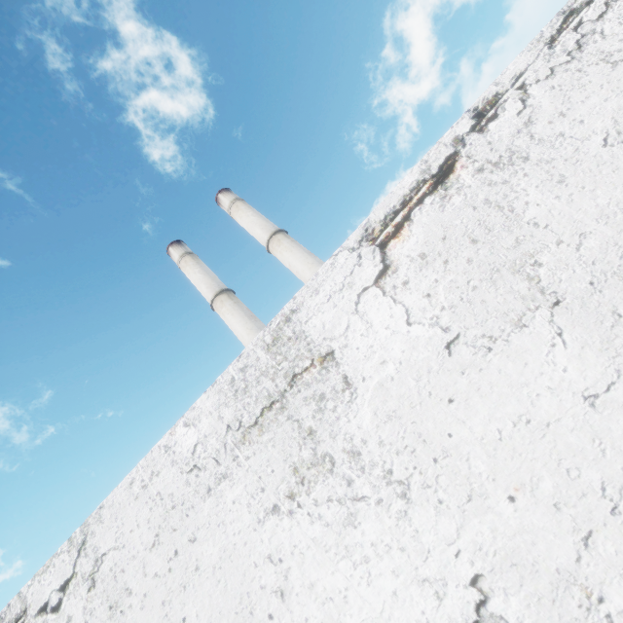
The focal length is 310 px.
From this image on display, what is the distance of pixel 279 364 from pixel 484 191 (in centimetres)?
161

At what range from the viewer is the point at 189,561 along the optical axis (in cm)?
174

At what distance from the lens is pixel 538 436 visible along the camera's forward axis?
1.42 m

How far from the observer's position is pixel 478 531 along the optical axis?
54.7 inches

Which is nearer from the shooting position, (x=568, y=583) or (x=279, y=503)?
(x=568, y=583)

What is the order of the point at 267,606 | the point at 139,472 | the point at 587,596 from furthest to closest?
the point at 139,472, the point at 267,606, the point at 587,596

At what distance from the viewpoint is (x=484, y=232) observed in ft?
5.83

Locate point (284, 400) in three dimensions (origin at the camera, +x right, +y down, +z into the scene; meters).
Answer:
(-0.16, 0.53, 1.85)

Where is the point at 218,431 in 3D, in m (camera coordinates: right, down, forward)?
(-0.57, 0.74, 1.92)

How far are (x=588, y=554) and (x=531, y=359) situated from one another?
79 centimetres

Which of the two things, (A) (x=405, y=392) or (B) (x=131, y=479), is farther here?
(B) (x=131, y=479)

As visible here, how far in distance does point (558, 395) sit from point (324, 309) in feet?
4.08

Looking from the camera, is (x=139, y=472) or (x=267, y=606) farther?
(x=139, y=472)

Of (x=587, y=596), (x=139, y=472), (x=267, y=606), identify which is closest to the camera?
(x=587, y=596)

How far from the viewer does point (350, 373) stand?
5.82 ft

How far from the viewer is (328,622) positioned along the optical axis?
1.46 metres

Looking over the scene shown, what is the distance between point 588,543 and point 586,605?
0.22m

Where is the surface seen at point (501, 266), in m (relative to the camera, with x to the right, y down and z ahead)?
(1.03, -0.25, 1.69)

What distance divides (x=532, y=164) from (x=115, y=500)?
10.8 ft

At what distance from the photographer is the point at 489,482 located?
143 cm

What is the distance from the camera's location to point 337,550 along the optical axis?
5.04 feet

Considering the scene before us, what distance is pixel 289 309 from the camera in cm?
202

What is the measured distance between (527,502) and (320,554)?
992 mm
